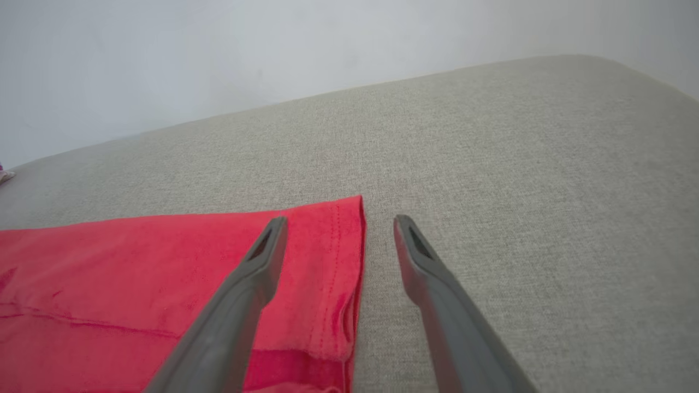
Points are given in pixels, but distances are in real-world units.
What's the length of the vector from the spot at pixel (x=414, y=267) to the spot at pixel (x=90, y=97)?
roughly 755 millimetres
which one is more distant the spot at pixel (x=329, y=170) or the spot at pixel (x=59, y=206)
the spot at pixel (x=59, y=206)
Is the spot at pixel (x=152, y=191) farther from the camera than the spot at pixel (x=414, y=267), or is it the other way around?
the spot at pixel (x=152, y=191)
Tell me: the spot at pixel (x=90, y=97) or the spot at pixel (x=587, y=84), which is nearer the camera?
the spot at pixel (x=587, y=84)
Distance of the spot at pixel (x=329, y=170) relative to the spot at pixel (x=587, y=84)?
roughly 269 millimetres
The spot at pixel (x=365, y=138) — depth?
roughly 234 millimetres
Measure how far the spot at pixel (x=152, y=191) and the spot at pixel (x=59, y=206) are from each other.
roughly 116 millimetres
